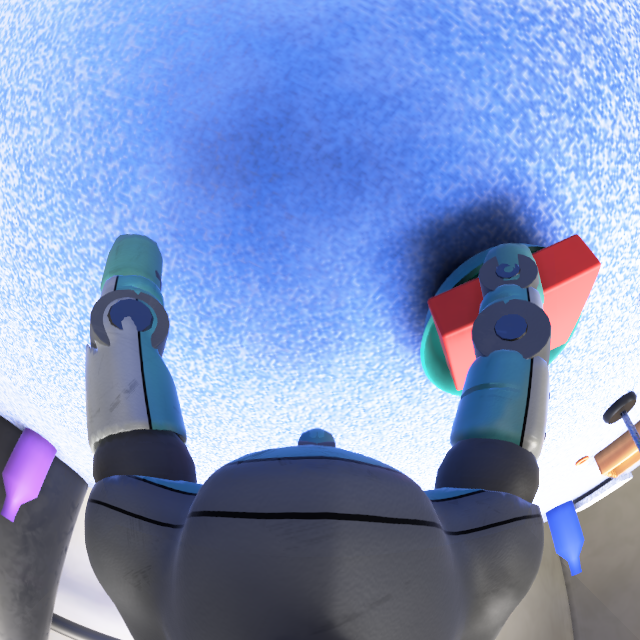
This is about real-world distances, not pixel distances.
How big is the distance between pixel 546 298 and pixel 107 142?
0.241 m

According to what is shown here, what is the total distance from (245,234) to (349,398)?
16.1cm

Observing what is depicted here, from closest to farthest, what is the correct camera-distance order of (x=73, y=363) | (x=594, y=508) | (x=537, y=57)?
(x=537, y=57)
(x=73, y=363)
(x=594, y=508)

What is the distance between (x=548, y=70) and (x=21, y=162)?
339 millimetres

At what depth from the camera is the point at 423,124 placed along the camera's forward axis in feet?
0.402

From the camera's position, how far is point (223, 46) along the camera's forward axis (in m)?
0.098

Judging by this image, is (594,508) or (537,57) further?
(594,508)

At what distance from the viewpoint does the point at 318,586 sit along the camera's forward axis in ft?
0.066

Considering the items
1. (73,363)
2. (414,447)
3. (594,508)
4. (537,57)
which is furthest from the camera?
(594,508)

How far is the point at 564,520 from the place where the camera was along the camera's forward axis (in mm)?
664

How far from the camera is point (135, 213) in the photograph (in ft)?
0.497

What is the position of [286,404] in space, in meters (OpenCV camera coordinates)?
(-0.030, 0.075, 0.259)

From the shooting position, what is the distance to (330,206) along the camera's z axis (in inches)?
6.00

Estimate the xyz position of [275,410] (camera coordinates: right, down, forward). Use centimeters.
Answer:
(-4.1, 8.2, 26.5)

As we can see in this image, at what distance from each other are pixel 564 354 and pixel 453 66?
0.849ft

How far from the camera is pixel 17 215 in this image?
141 mm

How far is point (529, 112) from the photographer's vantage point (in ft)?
0.357

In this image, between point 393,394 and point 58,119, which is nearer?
point 58,119

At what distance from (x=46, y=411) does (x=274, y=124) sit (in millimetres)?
511

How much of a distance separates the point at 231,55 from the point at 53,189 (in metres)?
0.147

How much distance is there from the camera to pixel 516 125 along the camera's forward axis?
115mm

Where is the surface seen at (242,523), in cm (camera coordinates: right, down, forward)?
(-0.8, 2.1, 2.5)

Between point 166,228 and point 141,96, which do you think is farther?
point 166,228
